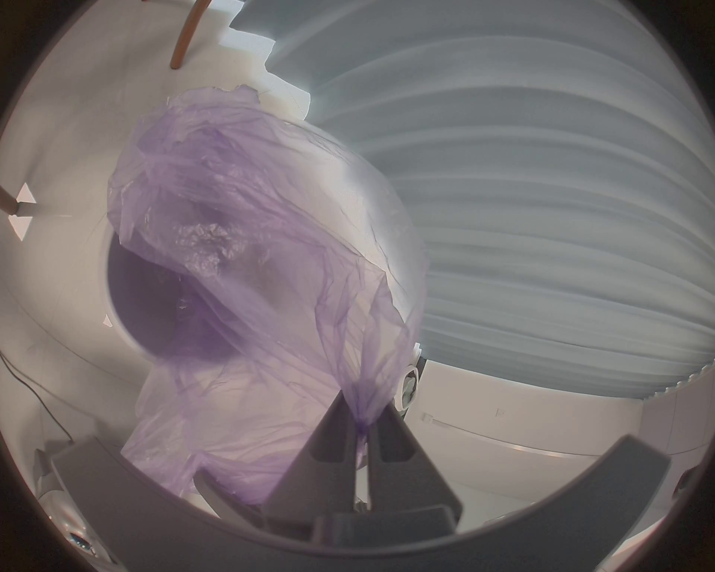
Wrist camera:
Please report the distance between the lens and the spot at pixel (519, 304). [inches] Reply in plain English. Along the camera's viewing axis, the spot at pixel (519, 304) is 25.8 inches out.
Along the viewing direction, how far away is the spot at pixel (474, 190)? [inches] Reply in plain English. The camera is separated from the spot at pixel (474, 190) by 18.0 inches.
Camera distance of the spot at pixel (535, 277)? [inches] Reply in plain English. The estimated depth of the spot at pixel (535, 277) from the camera is 20.3 inches.
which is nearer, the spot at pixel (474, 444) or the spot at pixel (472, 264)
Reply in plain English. Depth-wise, of the spot at pixel (474, 444) and the spot at pixel (472, 264), the nearer is the spot at pixel (472, 264).
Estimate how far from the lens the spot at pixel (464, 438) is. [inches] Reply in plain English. The distance between the lens and the spot at pixel (464, 438) is 51.6 inches.
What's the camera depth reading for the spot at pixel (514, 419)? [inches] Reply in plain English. The spot at pixel (514, 419) appears at a camera distance of 47.2 inches.
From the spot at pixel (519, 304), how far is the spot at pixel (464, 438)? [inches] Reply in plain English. In the real scene, the spot at pixel (519, 304) and the spot at pixel (464, 438) are separated by 58.1 inches, point to point.
